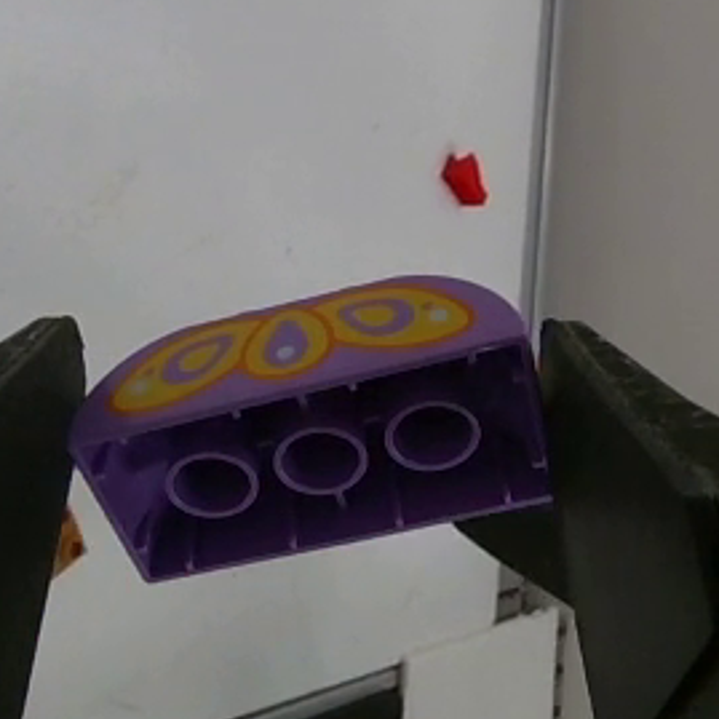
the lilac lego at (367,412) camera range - 0.14 metres
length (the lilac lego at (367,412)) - 0.06 metres
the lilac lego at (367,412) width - 0.03 metres
